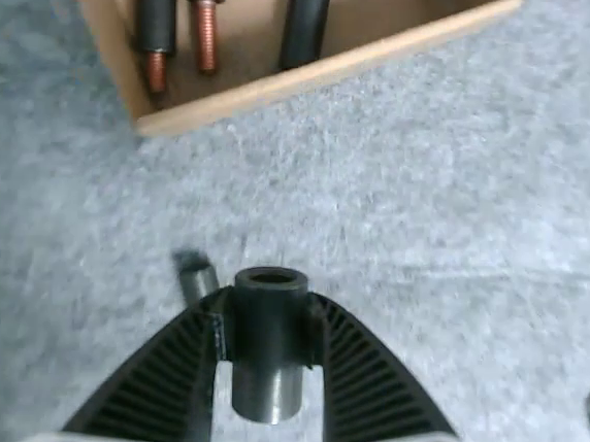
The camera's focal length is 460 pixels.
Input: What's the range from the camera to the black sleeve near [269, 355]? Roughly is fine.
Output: roughly 4 inches
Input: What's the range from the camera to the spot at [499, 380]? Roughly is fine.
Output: roughly 10 inches
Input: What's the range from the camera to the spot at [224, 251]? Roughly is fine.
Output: roughly 9 inches
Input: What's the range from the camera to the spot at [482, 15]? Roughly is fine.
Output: roughly 7 inches
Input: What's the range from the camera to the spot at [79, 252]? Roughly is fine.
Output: roughly 9 inches
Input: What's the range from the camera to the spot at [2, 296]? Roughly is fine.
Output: roughly 9 inches
